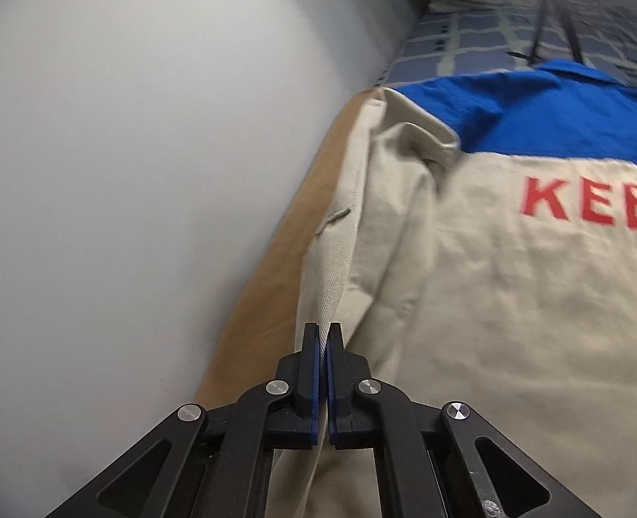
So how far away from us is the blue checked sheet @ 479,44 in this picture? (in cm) About 42.6 centimetres.
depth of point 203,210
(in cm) About 31.8 centimetres.
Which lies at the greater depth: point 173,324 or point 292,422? Point 173,324.
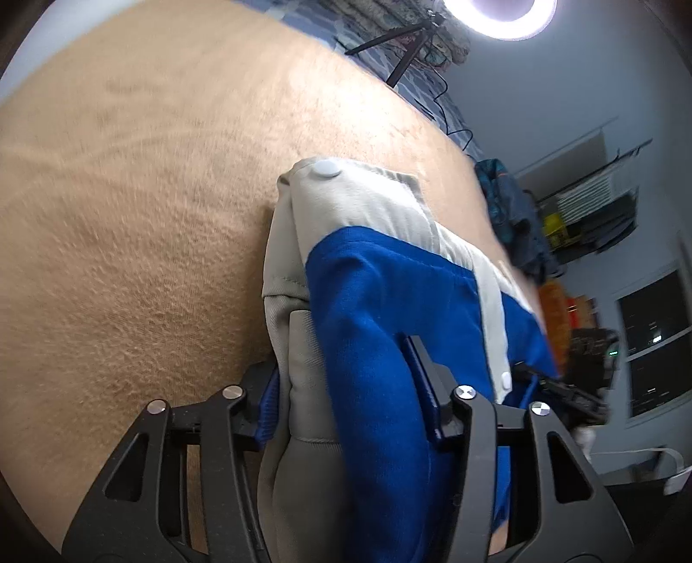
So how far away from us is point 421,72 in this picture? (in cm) About 87.2 centimetres.
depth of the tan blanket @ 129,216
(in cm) About 8.7 centimetres.
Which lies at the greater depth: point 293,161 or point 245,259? Point 293,161.
